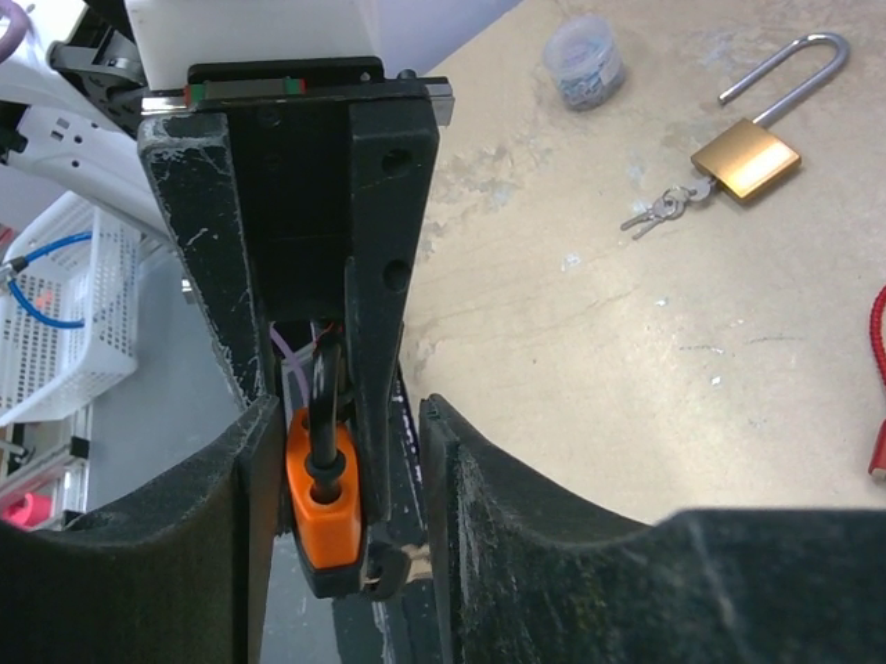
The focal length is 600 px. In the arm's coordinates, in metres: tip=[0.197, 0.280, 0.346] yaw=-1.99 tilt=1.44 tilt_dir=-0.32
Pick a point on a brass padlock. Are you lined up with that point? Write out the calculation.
Brass padlock: pixel (748, 158)
Going straight down, the gripper lands at: (671, 567)
Gap right in the image ≈ 0.121 m
Gap up in the image ≈ 0.266 m
Image right, in the arm's axes = (cos(yaw), sin(yaw)) = (cos(-1.99), sin(-1.99)) = (-0.407, -0.913)
Image up, in the arm's axes = (-sin(yaw), cos(yaw)) = (0.913, -0.407)
Move = gap right × image right + gap up × image up = 0.121 × (-0.407, -0.913) + 0.266 × (0.913, -0.407) = (0.194, -0.219) m
Target = tip + move = (0.197, 0.280) + (0.194, -0.219) = (0.391, 0.061) m
Length of the move = √(0.194² + (-0.219)²) = 0.293 m
Lined up (within 0.02 m)? 0.293 ≥ 0.02, so no
